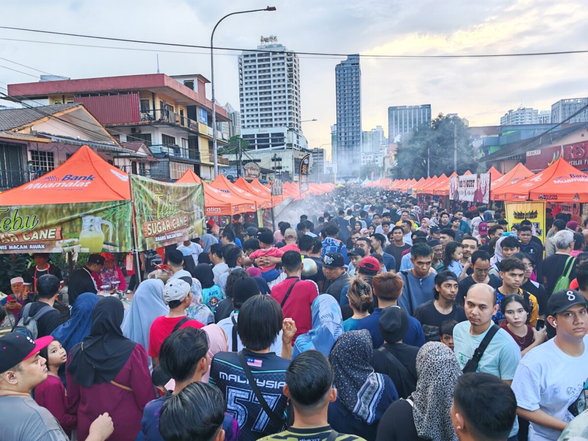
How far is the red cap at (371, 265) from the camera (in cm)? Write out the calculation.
Endpoints: (360, 263), (380, 268)
True span ≈ 17.6 cm
Apparent span = √((380 - 360)² + (268 - 263)²) = 21 px
Focal length ≈ 410 px
Distance = focal length · true span / apparent span = 410 · 17.6 / 21 = 343.6 cm
